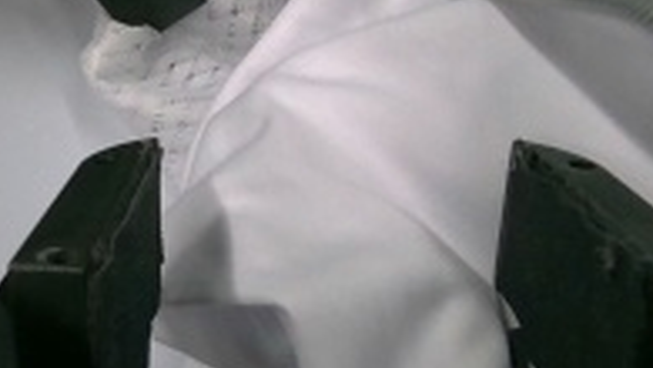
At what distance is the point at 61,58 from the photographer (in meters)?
0.191

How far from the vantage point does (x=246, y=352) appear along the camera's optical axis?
0.131 m

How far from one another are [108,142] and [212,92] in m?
0.029

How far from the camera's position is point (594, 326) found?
0.270 ft

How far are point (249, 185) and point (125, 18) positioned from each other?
0.067m

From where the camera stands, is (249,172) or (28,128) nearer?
(249,172)

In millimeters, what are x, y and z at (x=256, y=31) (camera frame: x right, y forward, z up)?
(-18, 179, 38)

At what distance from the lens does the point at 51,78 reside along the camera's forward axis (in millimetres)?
187

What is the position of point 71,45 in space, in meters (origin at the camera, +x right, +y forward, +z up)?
(-0.070, 0.193, 0.038)

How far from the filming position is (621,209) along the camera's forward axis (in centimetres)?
8.4

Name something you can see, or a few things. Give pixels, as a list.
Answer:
- smooth white fabric (356, 242)

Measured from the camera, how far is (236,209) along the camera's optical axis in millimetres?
130

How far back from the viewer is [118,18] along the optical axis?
175 mm

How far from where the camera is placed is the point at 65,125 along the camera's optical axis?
0.589 feet

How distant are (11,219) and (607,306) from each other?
0.136 m

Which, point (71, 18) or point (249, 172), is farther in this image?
point (71, 18)

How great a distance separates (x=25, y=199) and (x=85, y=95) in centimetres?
3.2
